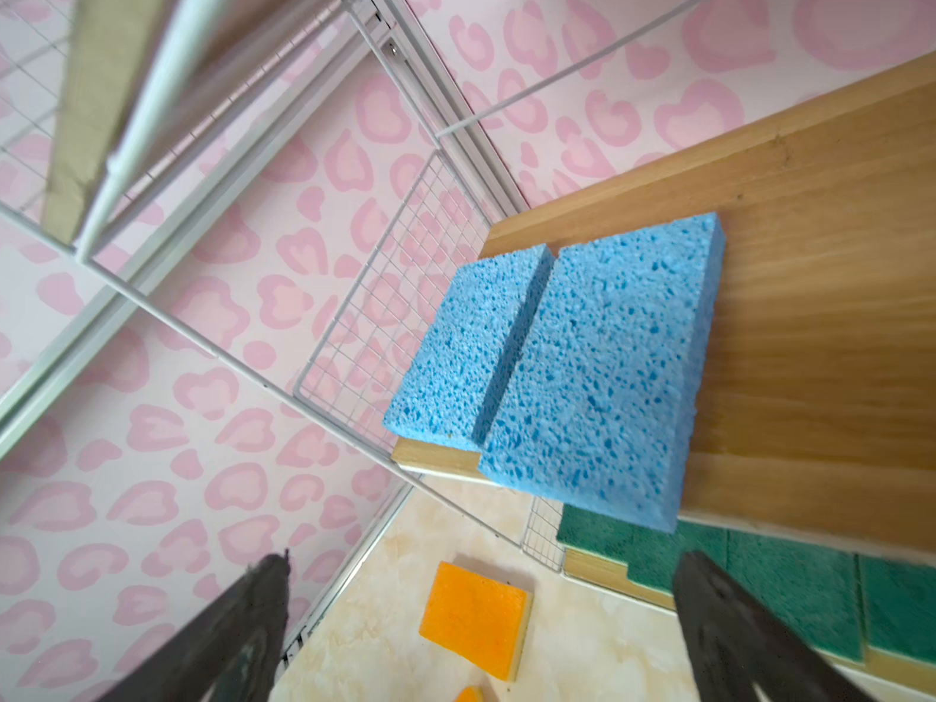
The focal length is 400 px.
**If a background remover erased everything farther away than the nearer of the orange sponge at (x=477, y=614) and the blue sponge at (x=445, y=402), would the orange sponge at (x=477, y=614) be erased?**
yes

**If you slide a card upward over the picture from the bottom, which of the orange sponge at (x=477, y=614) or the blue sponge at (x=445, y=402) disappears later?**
the blue sponge

